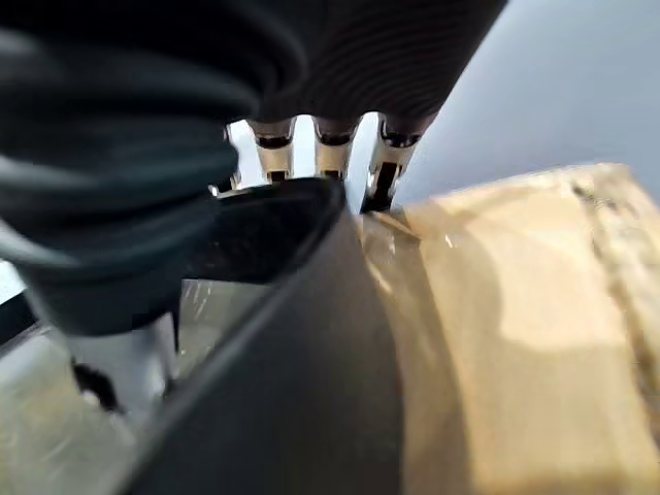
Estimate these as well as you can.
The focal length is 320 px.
closest to lens, point <569, 75> or point <341, 74> ... Point <341, 74>.
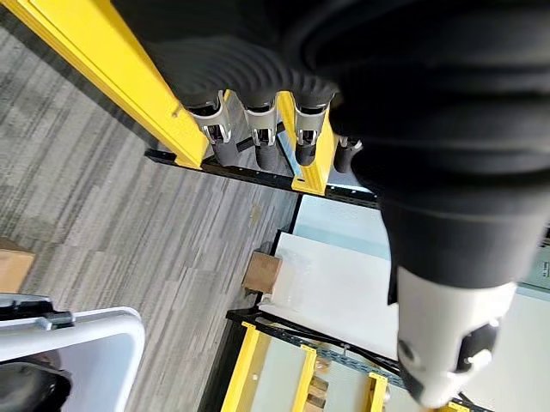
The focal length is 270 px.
closest to lens, point <256, 124> or point <76, 205> ... Point <256, 124>.
